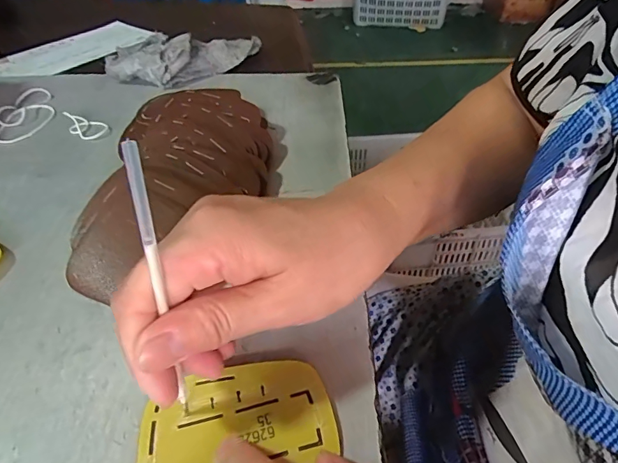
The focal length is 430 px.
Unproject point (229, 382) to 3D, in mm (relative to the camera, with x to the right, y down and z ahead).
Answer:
(-38, 72, 210)

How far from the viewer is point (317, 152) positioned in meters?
0.354

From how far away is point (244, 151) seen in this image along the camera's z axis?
1.069 ft

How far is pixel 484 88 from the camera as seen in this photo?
0.338 metres

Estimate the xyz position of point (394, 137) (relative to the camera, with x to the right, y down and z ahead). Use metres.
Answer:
(0.242, -0.265, 1.201)

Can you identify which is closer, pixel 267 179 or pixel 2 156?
pixel 267 179

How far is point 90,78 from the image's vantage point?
0.459 meters

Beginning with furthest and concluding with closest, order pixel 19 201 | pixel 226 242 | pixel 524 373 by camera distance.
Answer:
pixel 19 201, pixel 524 373, pixel 226 242

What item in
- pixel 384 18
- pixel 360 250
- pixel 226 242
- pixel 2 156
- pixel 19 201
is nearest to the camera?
pixel 226 242

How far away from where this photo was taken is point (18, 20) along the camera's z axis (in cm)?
63.8

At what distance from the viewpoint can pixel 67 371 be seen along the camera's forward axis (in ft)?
0.724

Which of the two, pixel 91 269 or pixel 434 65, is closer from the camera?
pixel 91 269

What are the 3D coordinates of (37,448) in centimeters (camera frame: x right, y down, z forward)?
(-11.8, 9.4, 19.5)

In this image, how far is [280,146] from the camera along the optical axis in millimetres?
361

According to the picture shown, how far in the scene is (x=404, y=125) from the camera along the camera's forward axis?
217.0 cm

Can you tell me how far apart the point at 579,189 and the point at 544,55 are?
0.459 feet

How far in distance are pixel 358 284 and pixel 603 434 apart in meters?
0.115

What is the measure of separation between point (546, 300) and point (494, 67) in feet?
7.948

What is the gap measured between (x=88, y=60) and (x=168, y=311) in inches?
18.36

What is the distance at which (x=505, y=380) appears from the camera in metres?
0.245

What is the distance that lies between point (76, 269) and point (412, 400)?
286 millimetres

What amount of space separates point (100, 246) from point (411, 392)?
0.281 m

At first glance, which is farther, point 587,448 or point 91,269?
point 91,269
